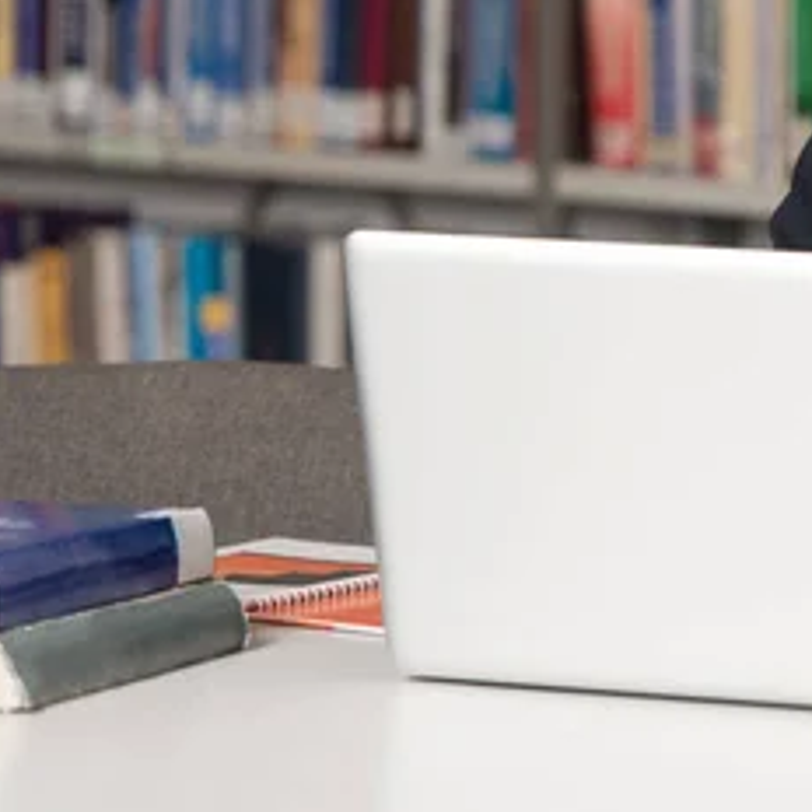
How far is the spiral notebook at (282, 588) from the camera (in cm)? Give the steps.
Endpoints: (217, 575), (380, 588)
Actual size ≈ 8.9 cm
Apparent size = √((380 - 217)² + (588 - 575)²) = 164 px
Focal length ≈ 6360 px
Depth = focal length · actual size / apparent size = 6360 · 8.9 / 164 = 345.1 cm
